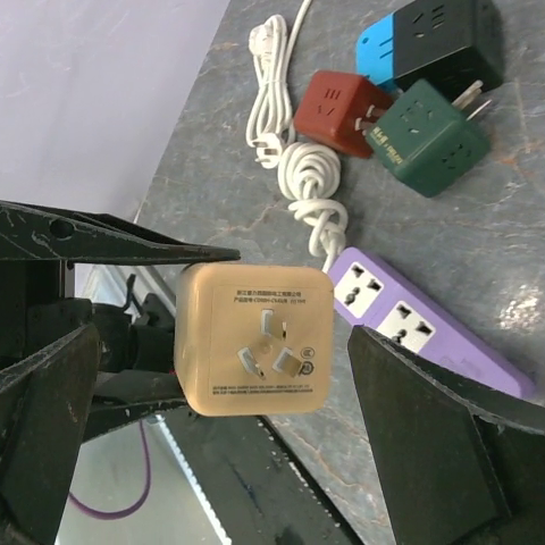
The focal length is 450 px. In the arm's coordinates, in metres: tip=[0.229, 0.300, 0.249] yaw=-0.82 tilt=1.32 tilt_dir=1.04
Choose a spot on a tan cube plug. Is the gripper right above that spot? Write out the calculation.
Tan cube plug: at (256, 338)
Going straight down, the gripper lands at: (269, 342)
Offset right in the picture: about -0.004 m
Offset up in the picture: about 0.001 m
Picture right, in the arm's axes = (cos(yaw), sin(yaw)) = (cos(-0.82), sin(-0.82)) = (0.682, -0.731)
Picture up, in the arm's axes = (-sin(yaw), cos(yaw)) = (0.731, 0.682)
Move = offset right * picture right + offset up * picture up = -0.004 * (0.682, -0.731) + 0.001 * (0.731, 0.682) = (-0.002, 0.004) m
Target = tip + move = (0.229, 0.300) + (-0.002, 0.004) = (0.227, 0.304) m
Distance to move = sqrt((-0.002)^2 + 0.004^2) = 0.004 m
Lined up (within 0.02 m)? 0.004 < 0.02, so yes
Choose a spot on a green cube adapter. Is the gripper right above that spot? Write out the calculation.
Green cube adapter: at (434, 135)
Going straight down, the gripper lands at: (269, 342)
Offset right in the picture: about 0.015 m
Offset up in the picture: about 0.154 m
Picture right, in the arm's axes = (cos(yaw), sin(yaw)) = (cos(-0.82), sin(-0.82)) = (0.682, -0.731)
Picture up, in the arm's axes = (-sin(yaw), cos(yaw)) = (0.731, 0.682)
Move = offset right * picture right + offset up * picture up = 0.015 * (0.682, -0.731) + 0.154 * (0.731, 0.682) = (0.123, 0.094) m
Target = tip + move = (0.229, 0.300) + (0.123, 0.094) = (0.352, 0.394) m
Distance to move = sqrt(0.123^2 + 0.094^2) = 0.155 m
Lined up (within 0.02 m)? 0.155 >= 0.02, so no
